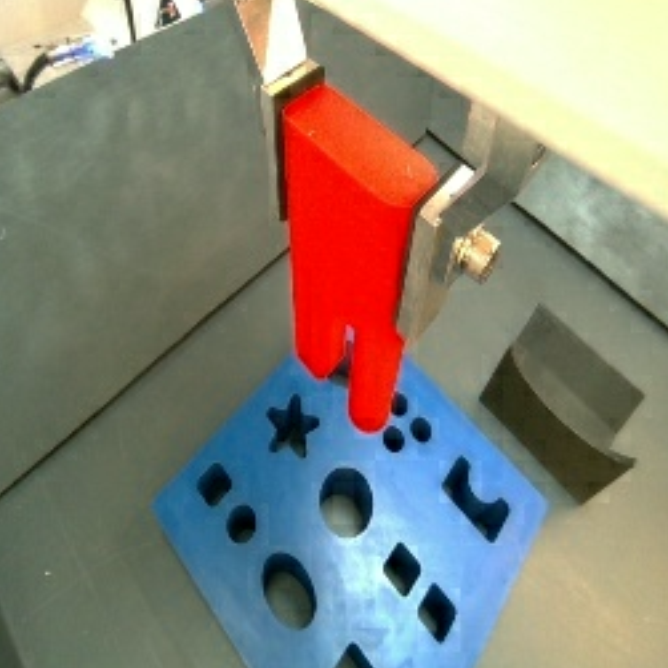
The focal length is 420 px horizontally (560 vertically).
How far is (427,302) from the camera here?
5.12 inches

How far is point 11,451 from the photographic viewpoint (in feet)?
1.160

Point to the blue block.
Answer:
[363,514]

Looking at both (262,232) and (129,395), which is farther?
(262,232)

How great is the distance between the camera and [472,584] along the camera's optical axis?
12.33 inches

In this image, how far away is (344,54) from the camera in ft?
1.689

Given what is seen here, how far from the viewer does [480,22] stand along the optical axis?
2.85 inches

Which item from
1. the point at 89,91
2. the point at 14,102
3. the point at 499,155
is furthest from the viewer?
the point at 89,91

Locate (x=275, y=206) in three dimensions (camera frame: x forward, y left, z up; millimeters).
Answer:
(158, 22, 36)

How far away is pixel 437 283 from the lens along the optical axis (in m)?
0.125

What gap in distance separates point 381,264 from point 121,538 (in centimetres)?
32.9

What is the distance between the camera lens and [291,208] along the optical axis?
0.155 m

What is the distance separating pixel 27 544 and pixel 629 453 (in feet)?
1.861

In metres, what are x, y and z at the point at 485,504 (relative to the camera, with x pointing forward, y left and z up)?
(0.343, -0.125, -0.105)

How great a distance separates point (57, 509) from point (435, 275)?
1.245ft

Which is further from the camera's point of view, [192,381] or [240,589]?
[192,381]

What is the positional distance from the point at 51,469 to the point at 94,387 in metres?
0.065

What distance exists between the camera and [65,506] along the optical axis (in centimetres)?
35.7
